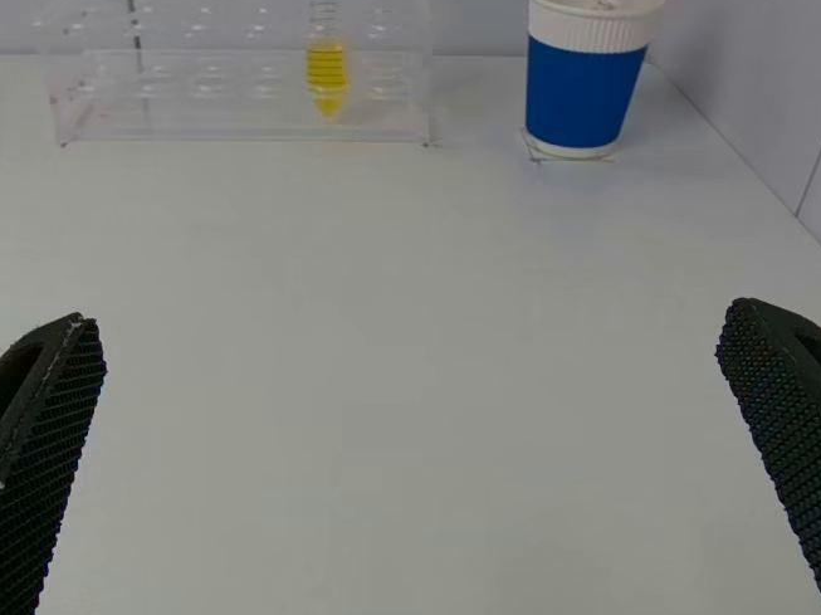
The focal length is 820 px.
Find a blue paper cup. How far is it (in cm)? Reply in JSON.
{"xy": [590, 43], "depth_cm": 45.4}
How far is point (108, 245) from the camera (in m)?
0.418
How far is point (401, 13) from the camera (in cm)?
63.7
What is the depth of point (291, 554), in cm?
26.7
